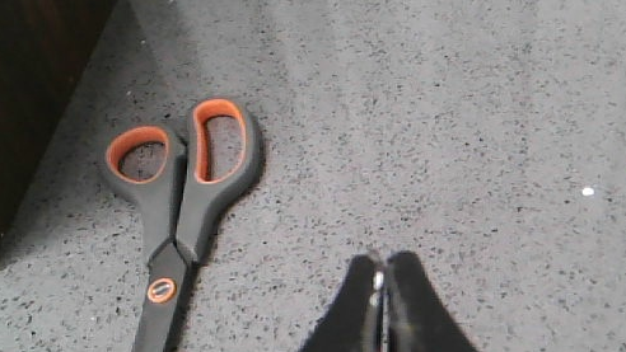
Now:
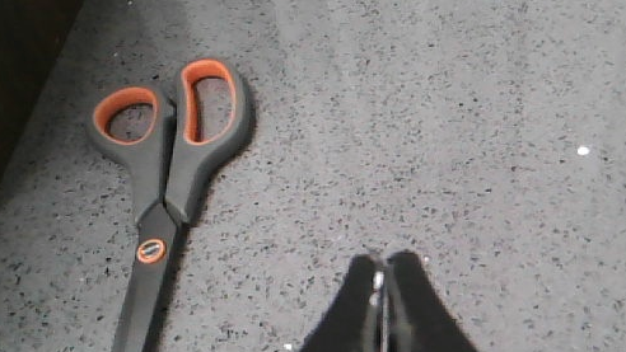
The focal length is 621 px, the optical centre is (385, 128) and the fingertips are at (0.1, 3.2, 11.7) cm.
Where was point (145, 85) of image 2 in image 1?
[157, 124]
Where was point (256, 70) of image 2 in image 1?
[265, 109]
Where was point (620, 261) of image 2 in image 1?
[625, 303]
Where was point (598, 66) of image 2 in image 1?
[601, 107]
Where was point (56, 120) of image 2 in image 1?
[69, 158]
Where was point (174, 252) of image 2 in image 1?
[184, 291]
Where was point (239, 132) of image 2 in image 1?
[249, 171]
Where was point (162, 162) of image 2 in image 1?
[173, 200]
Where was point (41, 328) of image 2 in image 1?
out of view
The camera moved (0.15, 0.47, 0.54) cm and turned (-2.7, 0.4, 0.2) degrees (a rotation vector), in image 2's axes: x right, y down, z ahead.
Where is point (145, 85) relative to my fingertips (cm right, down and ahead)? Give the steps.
Match in image 1: (157, 124)
Lens distortion: small
Corrected for the turn = (157, 124) rotated by (2.7, -0.4, -0.2) degrees = (152, 95)
Disparity in y = 95 − 85 = 10 px
Pixels from centre = 95 − 128 = -33 px
Depth = (focal length × move down − pixels from centre × move ahead) ÷ disparity = (621 × 0.47 − (-33) × 0.54) ÷ 10 = (291.87 − (-17.82)) ÷ 10 = 309.69 ÷ 10 = 31.0 cm
Right of the camera = (x − centre x) × depth ÷ focal length = (145 − 385) × 31.0 ÷ 621 = -12.0 cm
Down from the camera = (y − centre y) × depth ÷ focal length = (85 − 128) × 31.0 ÷ 621 = -2.1 cm
From the fingertips = (right, down, depth) − fingertips = (-12.0, -2.1, 31.0) − (0.1, 3.2, 11.7) = (-12.1, -5.3, 19.3) cm
Would the fingertips close on that exact spot? no
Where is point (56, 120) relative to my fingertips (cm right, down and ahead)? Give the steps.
Match in image 1: (69, 158)
Lens distortion: small, but there's too little parallax to triangulate reliably
Depth by eye ≈ 31.9 cm
Right of the camera ≈ -16.7 cm
Down from the camera ≈ -0.5 cm
From the fingertips = (right, down, depth) − fingertips = (-16.7, -0.5, 31.9) − (0.1, 3.2, 11.7) = (-16.8, -3.7, 20.2) cm
Would the fingertips close on that exact spot? no
